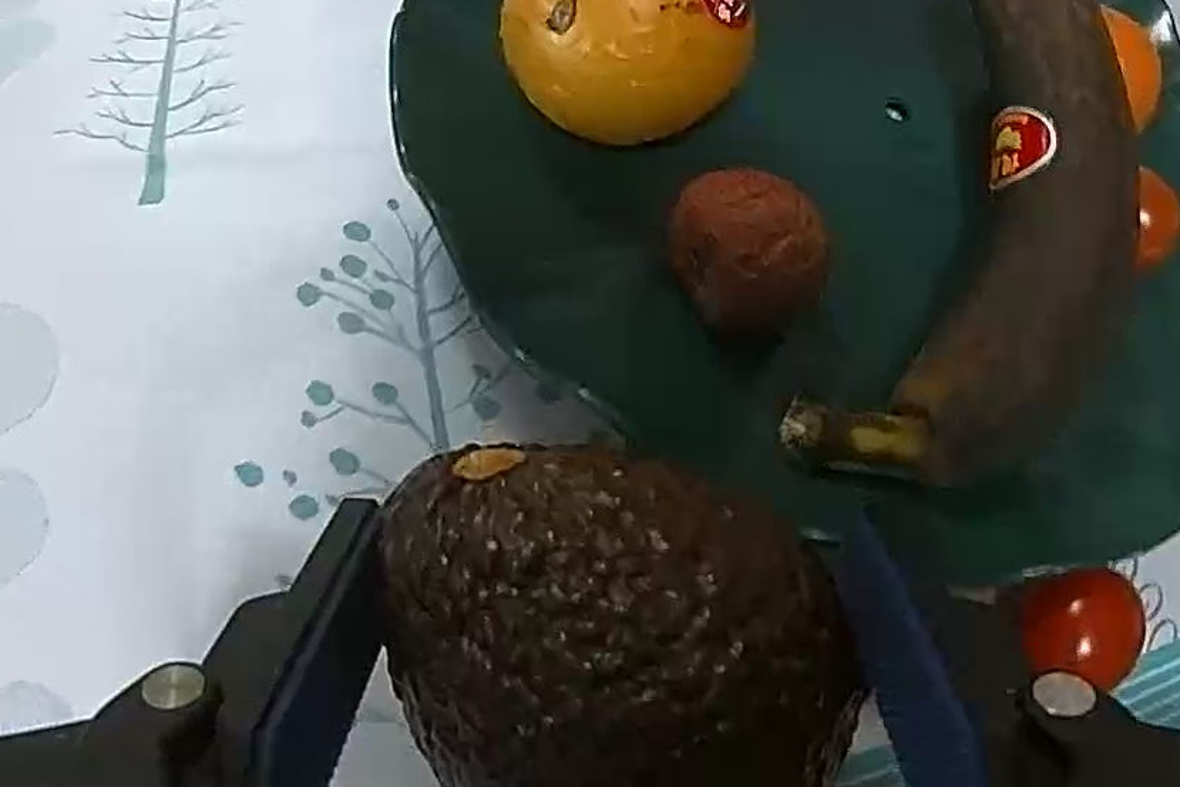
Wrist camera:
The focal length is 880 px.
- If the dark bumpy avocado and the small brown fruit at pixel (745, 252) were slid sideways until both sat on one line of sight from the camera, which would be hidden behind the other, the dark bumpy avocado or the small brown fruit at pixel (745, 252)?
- the small brown fruit
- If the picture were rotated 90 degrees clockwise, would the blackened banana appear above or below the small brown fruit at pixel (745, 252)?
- below
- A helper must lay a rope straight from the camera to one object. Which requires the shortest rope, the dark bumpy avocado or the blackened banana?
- the dark bumpy avocado
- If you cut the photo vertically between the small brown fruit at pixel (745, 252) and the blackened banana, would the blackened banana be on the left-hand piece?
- no
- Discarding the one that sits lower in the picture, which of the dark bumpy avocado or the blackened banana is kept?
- the blackened banana
